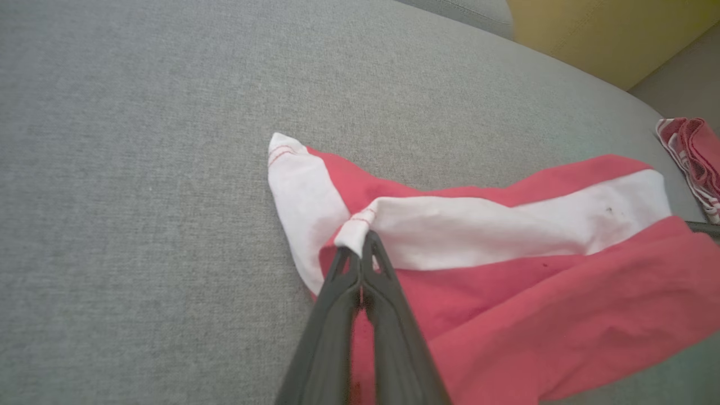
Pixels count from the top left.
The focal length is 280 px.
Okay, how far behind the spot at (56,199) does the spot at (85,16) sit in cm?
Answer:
The spot at (85,16) sits 4.6 centimeters further back.
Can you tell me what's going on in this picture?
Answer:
A dark gripper is holding the edge of a red and white cloth on a grey fabric surface, with another folded red and white cloth off to the right and something yellow at the top right.
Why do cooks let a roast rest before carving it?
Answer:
Resting helps the meat hold on to its juices when it's sliced.
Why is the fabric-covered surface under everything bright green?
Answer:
It isn't green; it's grey.
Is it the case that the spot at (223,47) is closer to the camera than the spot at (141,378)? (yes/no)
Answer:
no
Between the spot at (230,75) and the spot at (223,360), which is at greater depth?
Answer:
The spot at (230,75) is farther.
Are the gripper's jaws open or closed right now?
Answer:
The gripper is closed, with its tips pinching a bit of fabric.
